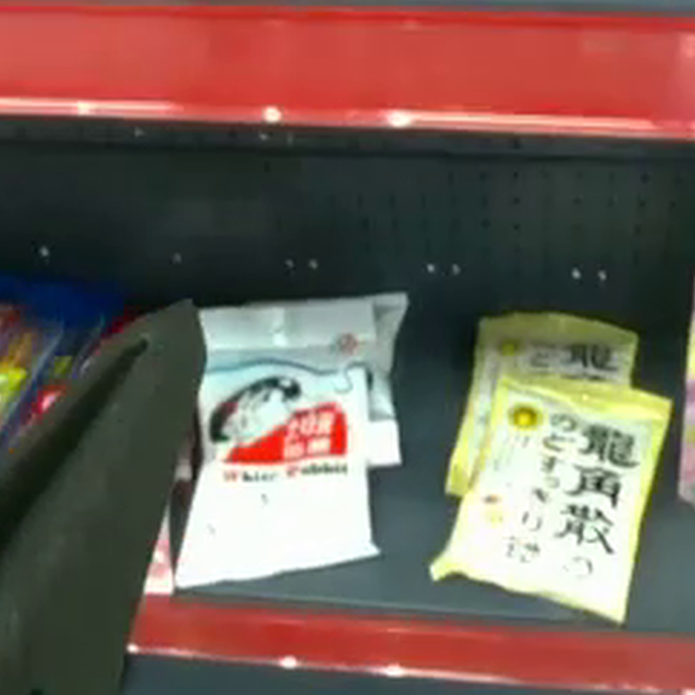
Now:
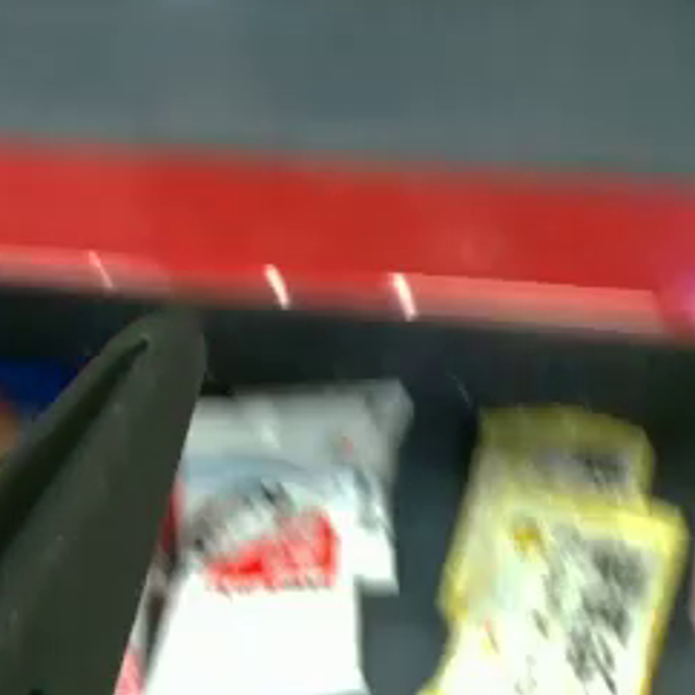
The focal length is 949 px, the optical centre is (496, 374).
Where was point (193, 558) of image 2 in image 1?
[216, 450]
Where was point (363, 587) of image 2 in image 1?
[372, 466]
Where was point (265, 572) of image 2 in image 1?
[283, 459]
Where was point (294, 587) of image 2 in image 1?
[310, 471]
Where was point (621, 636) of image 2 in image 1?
[616, 504]
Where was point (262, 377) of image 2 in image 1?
[272, 293]
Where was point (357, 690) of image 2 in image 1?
[370, 553]
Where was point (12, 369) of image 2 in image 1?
[33, 289]
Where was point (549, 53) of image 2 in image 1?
out of view
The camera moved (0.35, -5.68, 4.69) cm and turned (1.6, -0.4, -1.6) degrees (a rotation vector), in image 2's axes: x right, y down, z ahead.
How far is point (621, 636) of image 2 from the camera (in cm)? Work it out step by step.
In image 1: (616, 504)
Lens distortion: small
With the camera's turn undone = (616, 504) rotated by (-1.6, 0.4, 1.6) degrees = (619, 535)
Parallax in y = 535 - 636 = -101 px
Pixels from centre = 535 - 374 = 161 px
Depth = (focal length × move down - pixels from centre × move ahead) / parallax = (949 × (-5.68) - 161 × 4.69) / (-101) = (-5390.32 - 755.09) / (-101) = -6145.41 / (-101) = 60.8 cm
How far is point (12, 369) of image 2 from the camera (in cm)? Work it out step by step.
In image 1: (33, 289)
Lens distortion: small
With the camera's turn undone = (33, 289) rotated by (-1.6, 0.4, 1.6) degrees = (44, 303)
Parallax in y = 303 - 369 = -66 px
Pixels from centre = 303 - 374 = -71 px
Depth = (focal length × move down - pixels from centre × move ahead) / parallax = (949 × (-5.68) - (-71) × 4.69) / (-66) = (-5390.32 - (-332.99)) / (-66) = -5057.33 / (-66) = 76.6 cm
